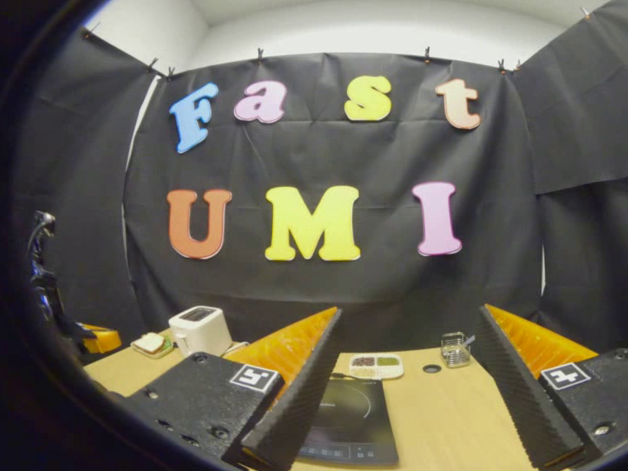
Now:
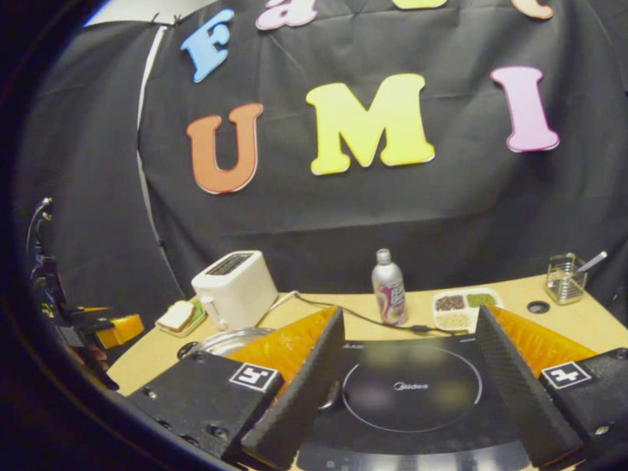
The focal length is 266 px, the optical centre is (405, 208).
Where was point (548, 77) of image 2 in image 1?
[461, 189]
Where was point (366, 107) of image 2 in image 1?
[311, 211]
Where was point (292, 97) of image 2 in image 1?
[255, 191]
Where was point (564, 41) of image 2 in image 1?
[484, 149]
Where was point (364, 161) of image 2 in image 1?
[306, 255]
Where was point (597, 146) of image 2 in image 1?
[501, 244]
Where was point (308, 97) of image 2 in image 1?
[268, 195]
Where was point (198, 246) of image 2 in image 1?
[167, 296]
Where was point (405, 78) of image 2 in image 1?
[344, 190]
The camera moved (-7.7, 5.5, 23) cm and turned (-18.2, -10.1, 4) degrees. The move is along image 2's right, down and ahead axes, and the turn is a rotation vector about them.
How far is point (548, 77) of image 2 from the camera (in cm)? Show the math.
In image 1: (461, 189)
Lens distortion: too large to triangulate
Depth by eye ≈ 64.5 cm
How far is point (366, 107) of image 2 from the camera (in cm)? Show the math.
In image 1: (311, 211)
Lens distortion: too large to triangulate
Depth by eye ≈ 70.7 cm
